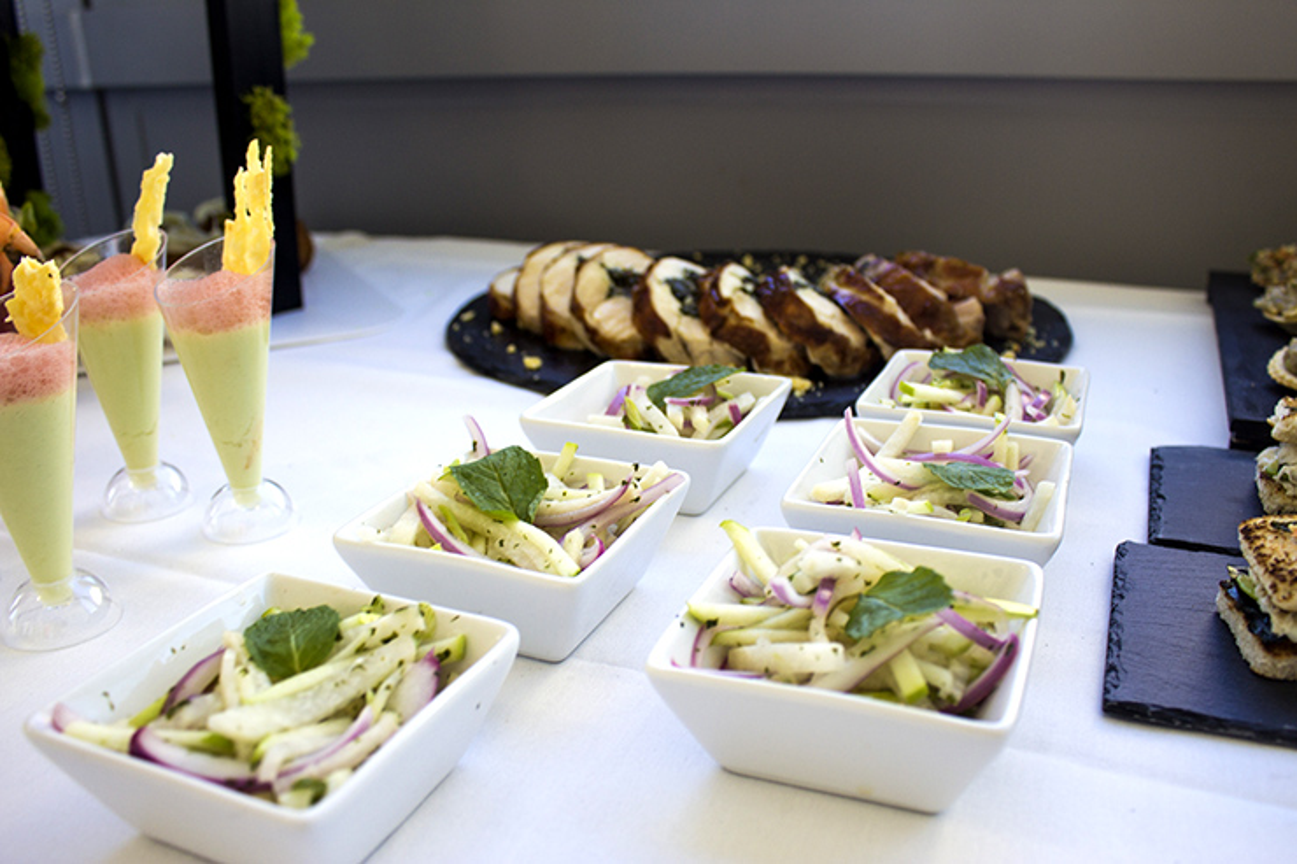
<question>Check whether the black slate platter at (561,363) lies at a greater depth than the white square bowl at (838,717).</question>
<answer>yes</answer>
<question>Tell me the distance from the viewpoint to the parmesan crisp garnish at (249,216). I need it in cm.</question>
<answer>It's about 52.8 centimeters away.</answer>
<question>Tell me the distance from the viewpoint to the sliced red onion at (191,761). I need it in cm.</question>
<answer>About 39.0 centimeters.</answer>
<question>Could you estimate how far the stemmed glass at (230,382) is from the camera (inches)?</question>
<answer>Close to 21.6 inches.</answer>
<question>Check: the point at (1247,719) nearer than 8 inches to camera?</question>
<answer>no</answer>
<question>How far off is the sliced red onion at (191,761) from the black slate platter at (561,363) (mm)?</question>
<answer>I'd say 428 millimeters.</answer>
